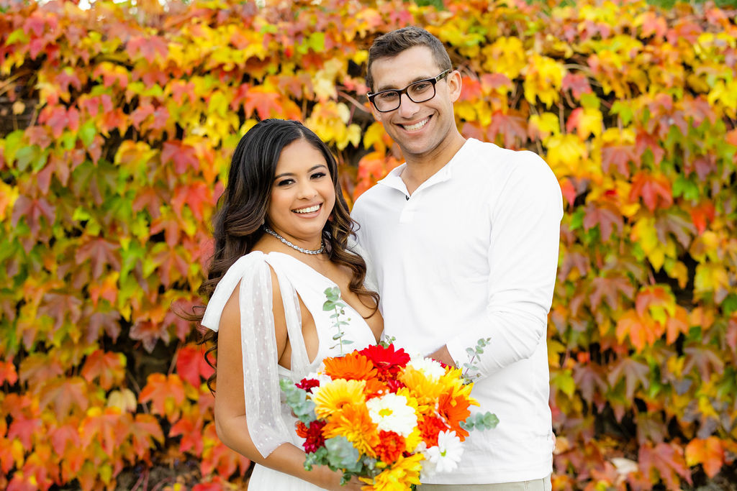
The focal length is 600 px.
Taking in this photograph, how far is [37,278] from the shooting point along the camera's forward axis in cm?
344

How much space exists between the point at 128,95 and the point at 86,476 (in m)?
2.19

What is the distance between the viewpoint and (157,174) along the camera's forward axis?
10.9 ft

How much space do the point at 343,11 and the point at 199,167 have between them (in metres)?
1.20

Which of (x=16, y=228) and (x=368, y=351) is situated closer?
(x=368, y=351)

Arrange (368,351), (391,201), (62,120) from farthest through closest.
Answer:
(62,120)
(391,201)
(368,351)

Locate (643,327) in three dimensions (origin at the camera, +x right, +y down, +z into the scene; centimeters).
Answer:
(157, 47, 342)

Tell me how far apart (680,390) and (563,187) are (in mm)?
1402

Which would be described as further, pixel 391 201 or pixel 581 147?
pixel 581 147

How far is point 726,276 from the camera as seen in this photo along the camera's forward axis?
347cm

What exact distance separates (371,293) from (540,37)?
206 centimetres

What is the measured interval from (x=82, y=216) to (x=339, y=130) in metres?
1.51

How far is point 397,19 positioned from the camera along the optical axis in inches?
134

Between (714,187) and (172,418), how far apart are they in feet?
11.0

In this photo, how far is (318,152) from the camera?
6.88 feet

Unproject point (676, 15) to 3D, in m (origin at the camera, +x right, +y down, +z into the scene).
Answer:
(1.81, -1.35, 3.51)

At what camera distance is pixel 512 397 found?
1967 mm

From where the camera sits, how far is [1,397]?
11.6 feet

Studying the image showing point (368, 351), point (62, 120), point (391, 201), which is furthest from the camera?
point (62, 120)

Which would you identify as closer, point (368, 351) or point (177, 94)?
point (368, 351)

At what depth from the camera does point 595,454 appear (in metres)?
3.55

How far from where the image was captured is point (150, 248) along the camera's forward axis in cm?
346

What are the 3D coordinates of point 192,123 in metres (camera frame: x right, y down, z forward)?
(-0.99, -0.69, 3.38)
